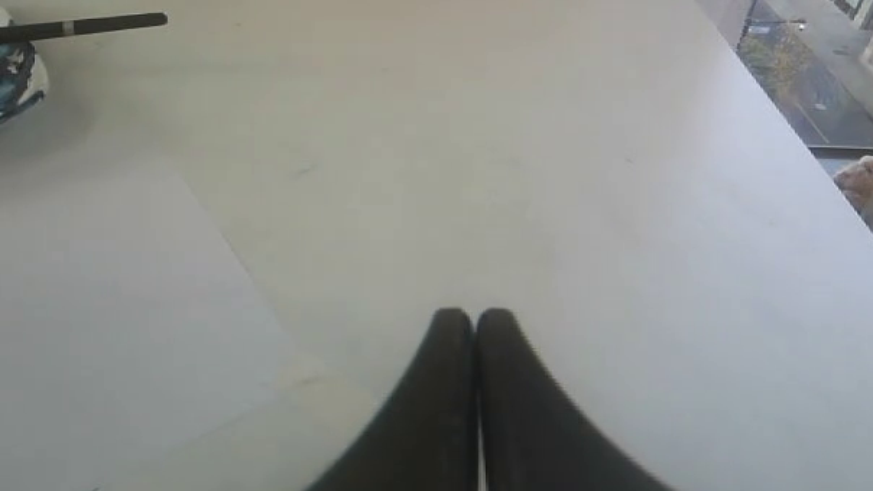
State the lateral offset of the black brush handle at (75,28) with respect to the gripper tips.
Left 0.235 metres

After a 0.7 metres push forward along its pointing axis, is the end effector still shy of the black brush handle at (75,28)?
No

